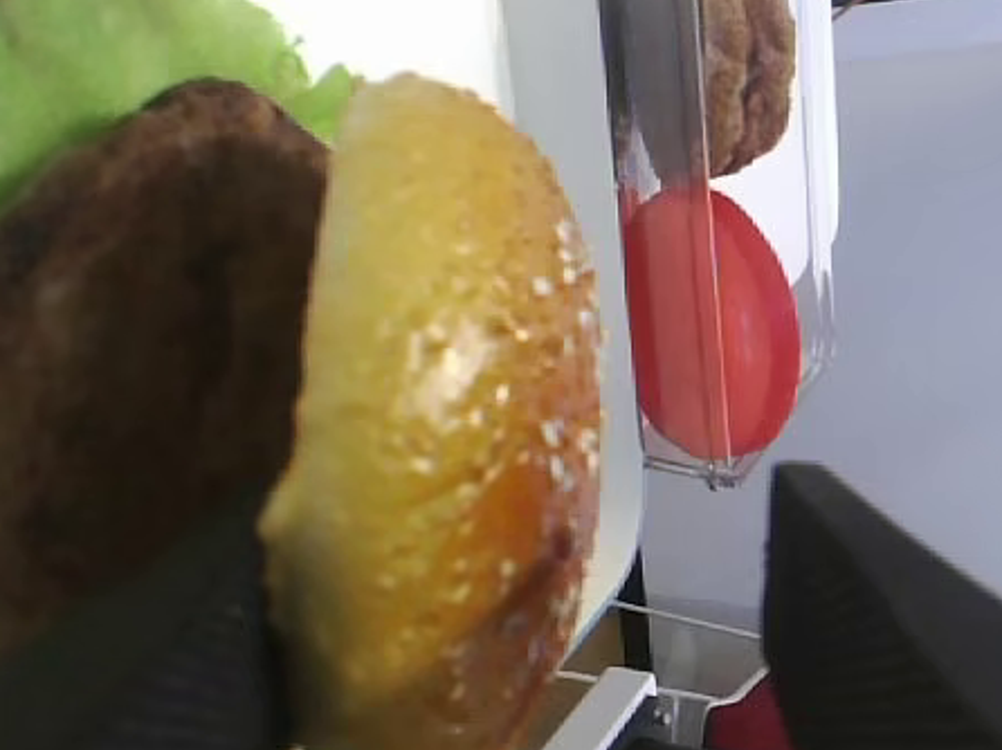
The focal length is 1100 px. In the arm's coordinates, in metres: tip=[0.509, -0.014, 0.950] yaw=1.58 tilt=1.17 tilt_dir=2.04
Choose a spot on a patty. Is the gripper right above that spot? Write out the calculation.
Patty: pixel (126, 351)
Going straight down, the gripper lands at: (540, 587)
Offset right in the picture ≈ -0.010 m
Offset up in the picture ≈ 0.026 m
Picture right, in the arm's axes = (cos(yaw), sin(yaw)) = (cos(1.58), sin(1.58)) = (-0.009, 1.000)
Picture up, in the arm's axes = (-sin(yaw), cos(yaw)) = (-1.000, -0.009)
Move = offset right * picture right + offset up * picture up = -0.010 * (-0.009, 1.000) + 0.026 * (-1.000, -0.009) = (-0.026, -0.010) m
New position = tip + move = (0.509, -0.014) + (-0.026, -0.010) = (0.483, -0.024) m
Length of the move = sqrt((-0.026)^2 + (-0.010)^2) = 0.028 m
Lined up (within 0.02 m)? 0.028 >= 0.02, so no
